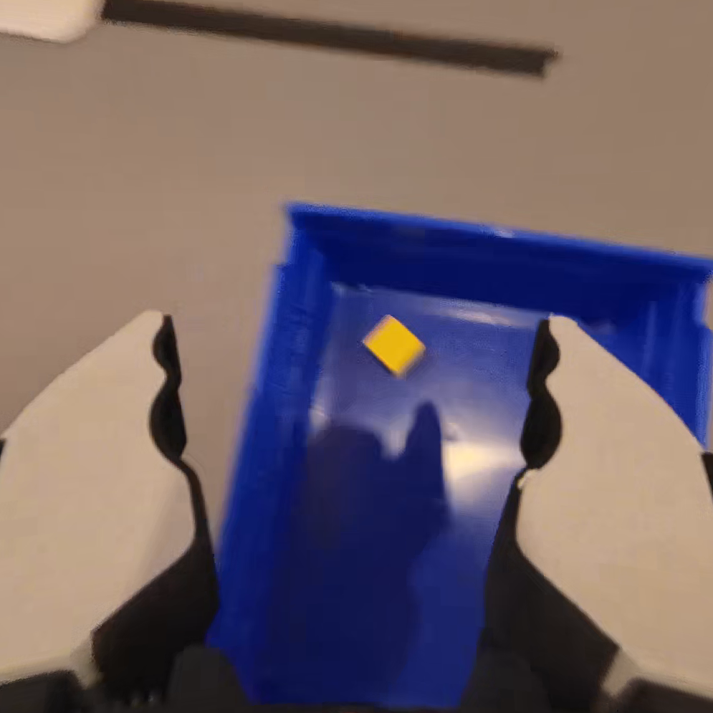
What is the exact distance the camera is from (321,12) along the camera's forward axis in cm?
42.3

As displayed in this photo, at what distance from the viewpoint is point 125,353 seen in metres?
0.11

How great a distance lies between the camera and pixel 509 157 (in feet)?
1.30

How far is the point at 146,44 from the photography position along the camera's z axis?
43.2 centimetres

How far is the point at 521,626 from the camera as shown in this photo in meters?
0.07

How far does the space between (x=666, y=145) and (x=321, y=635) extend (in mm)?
391

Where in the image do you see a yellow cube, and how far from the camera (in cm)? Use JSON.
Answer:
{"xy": [393, 343], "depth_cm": 35.6}

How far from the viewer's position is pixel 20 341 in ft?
1.34

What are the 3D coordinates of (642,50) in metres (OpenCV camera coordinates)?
(0.197, -0.211, 0.396)

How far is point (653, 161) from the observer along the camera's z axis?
1.264ft

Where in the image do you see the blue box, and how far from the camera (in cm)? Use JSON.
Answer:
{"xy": [488, 241], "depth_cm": 29.4}

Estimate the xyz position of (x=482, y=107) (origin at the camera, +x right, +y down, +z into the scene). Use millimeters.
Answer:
(88, -174, 402)

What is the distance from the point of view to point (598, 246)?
0.28m
